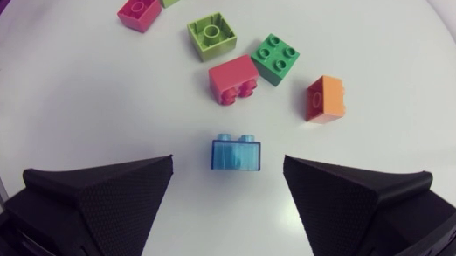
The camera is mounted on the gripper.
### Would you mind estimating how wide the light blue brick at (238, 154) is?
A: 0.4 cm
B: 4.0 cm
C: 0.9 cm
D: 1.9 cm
D

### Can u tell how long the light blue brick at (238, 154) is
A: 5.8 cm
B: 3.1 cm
B

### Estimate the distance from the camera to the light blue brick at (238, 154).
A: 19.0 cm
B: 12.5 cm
B

